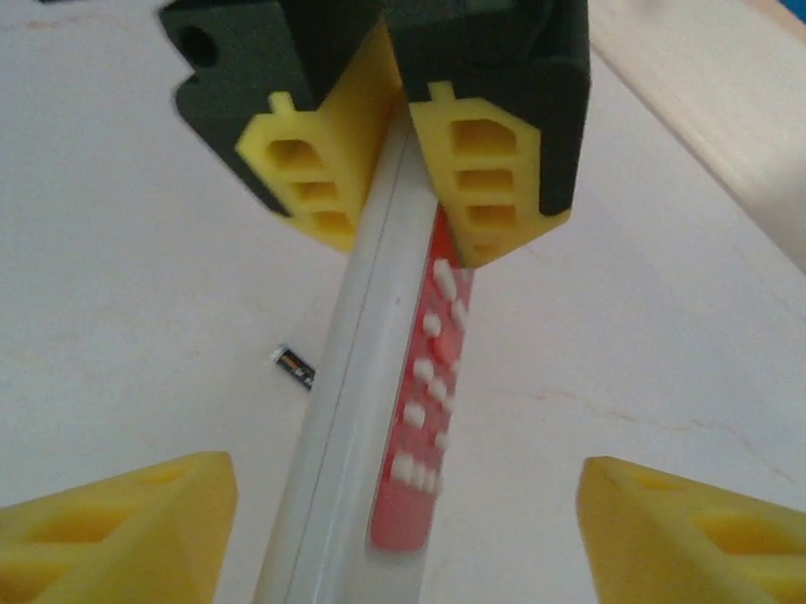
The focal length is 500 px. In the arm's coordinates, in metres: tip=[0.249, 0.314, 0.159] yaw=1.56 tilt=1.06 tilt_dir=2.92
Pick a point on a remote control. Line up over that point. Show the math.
Remote control: pixel (378, 415)
Spot straight below the gripper: (407, 478)
Gap right in the image ≈ -0.012 m
Gap up in the image ≈ 0.005 m
Image right, in the arm's axes = (cos(yaw), sin(yaw)) = (cos(1.56), sin(1.56)) = (0.011, 1.000)
Image up, in the arm's axes = (-sin(yaw), cos(yaw)) = (-1.000, 0.011)
Move = gap right · image right + gap up · image up = -0.012 · (0.011, 1.000) + 0.005 · (-1.000, 0.011) = (-0.005, -0.012) m
Goal = tip + move = (0.249, 0.314) + (-0.005, -0.012) = (0.244, 0.302) m
Distance to move = √((-0.005)² + (-0.012)²) = 0.013 m
Lined up to begin with (within 0.02 m)? 0.013 < 0.02, so yes
